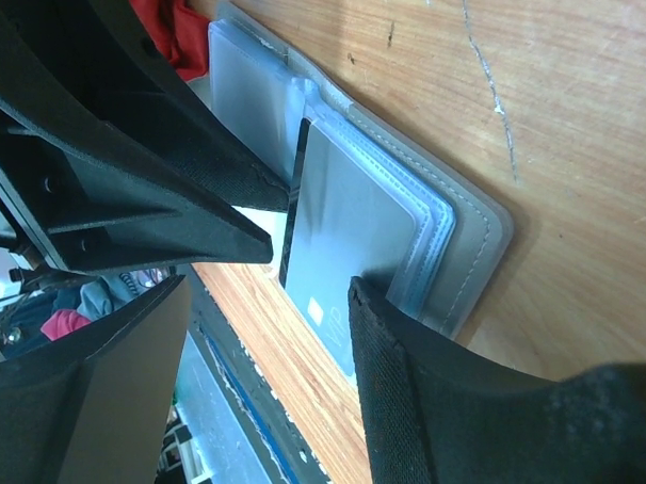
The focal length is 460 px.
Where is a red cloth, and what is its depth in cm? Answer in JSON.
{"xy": [59, 321], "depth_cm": 90.6}
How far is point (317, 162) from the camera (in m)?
0.153
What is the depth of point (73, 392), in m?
0.069
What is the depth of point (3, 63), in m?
0.126
